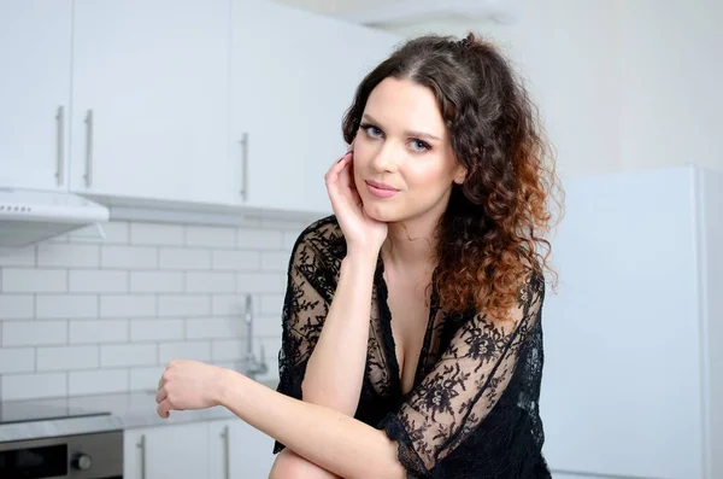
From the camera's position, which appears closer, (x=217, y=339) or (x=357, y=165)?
(x=357, y=165)

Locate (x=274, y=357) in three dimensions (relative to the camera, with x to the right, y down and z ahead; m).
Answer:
(-0.36, 0.49, 3.82)

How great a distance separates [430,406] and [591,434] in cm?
144

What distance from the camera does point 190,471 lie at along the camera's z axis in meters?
2.94

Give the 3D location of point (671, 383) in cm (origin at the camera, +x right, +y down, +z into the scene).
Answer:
(91, 42, 272)

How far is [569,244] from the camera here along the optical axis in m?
2.94

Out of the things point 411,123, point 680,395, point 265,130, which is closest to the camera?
point 411,123

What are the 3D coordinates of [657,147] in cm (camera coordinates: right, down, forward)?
(115, -36, 362)

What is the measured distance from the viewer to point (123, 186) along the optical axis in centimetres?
306

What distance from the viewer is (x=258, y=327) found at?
3.79m

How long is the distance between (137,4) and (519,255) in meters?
1.91

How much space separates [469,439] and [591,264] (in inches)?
54.8

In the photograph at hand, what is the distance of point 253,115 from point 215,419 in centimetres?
111

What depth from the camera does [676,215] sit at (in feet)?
8.99

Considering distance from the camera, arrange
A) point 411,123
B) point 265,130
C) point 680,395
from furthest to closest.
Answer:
point 265,130
point 680,395
point 411,123

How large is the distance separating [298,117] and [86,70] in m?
0.84

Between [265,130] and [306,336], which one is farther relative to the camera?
[265,130]

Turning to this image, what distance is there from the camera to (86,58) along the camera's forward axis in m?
3.00

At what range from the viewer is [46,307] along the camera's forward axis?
3.20 meters

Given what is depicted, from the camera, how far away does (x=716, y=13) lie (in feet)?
11.5

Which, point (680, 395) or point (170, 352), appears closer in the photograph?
point (680, 395)

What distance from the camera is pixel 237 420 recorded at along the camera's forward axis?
308 cm

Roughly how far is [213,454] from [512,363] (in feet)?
5.26
